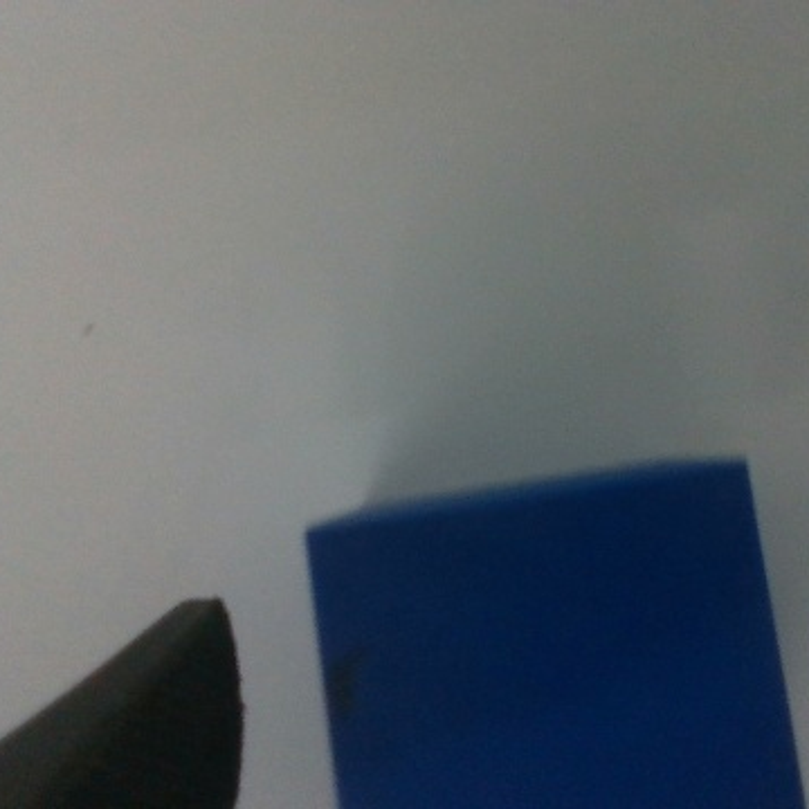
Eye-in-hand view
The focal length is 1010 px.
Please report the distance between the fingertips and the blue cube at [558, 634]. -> Roughly 0.004 m
